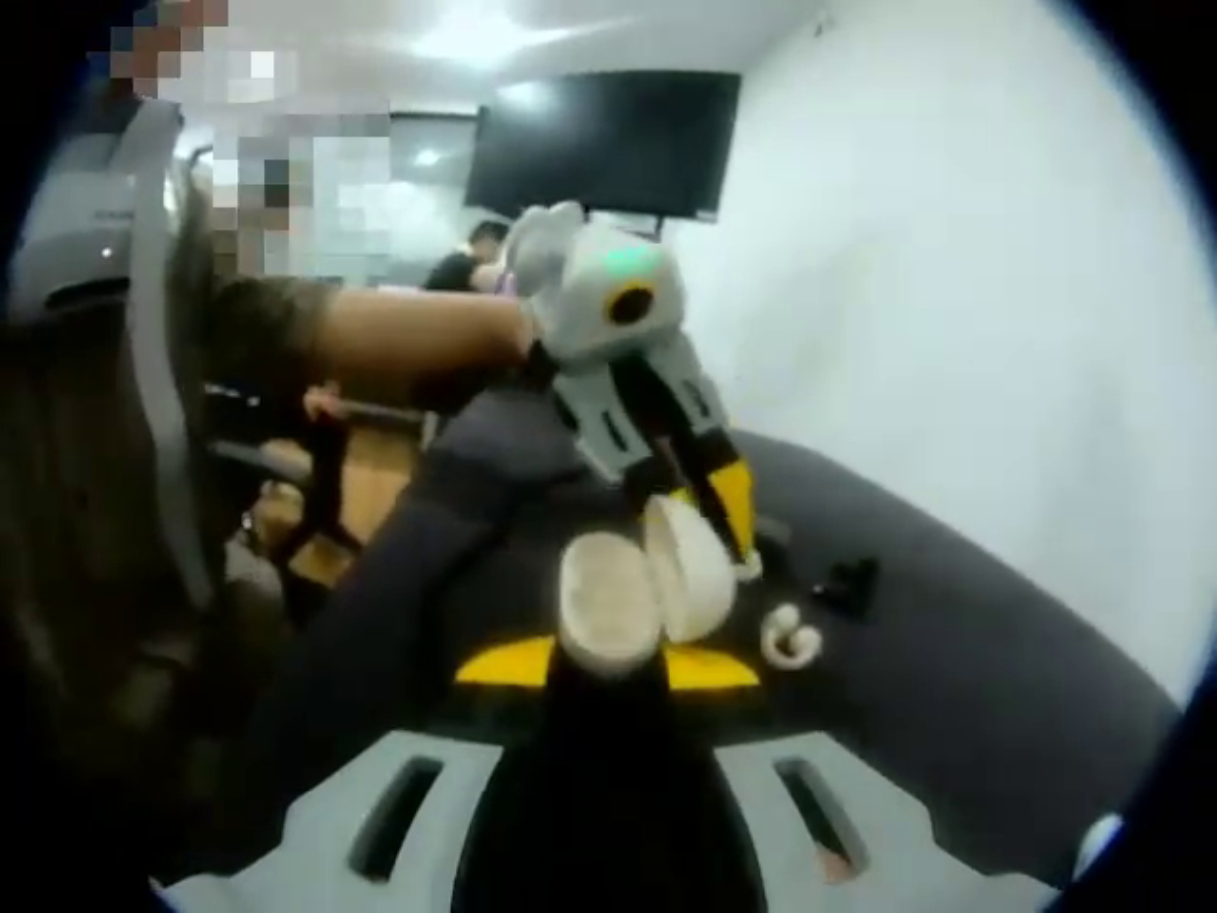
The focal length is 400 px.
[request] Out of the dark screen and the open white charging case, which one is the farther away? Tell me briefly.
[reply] Probably the dark screen.
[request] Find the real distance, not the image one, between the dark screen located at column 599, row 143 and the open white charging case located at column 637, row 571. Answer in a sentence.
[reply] It comes to 85.2 centimeters.
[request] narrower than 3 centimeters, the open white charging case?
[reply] no
